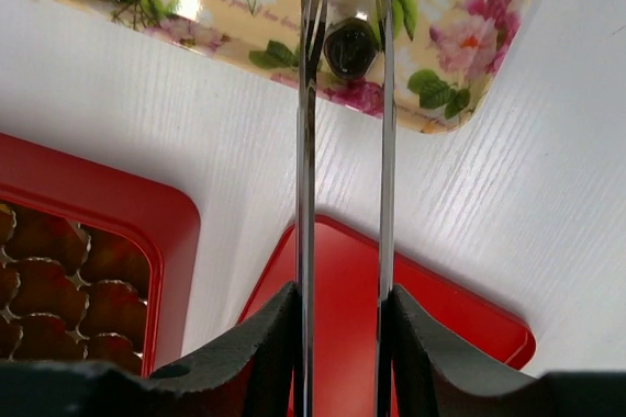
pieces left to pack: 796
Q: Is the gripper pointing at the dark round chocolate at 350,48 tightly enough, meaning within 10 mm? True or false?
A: False.
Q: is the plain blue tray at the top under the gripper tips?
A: The tray at the top isn't plain blue, it's cream with a printed flower pattern.
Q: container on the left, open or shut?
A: It's open, with the compartments inside showing.
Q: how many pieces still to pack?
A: 796 pieces
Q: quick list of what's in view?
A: Floral tray, dark round piece, red box with brown compartments, flat red piece, gripper fingers, white tabletop
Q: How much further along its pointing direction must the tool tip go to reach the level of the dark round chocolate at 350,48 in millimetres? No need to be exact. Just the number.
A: 119
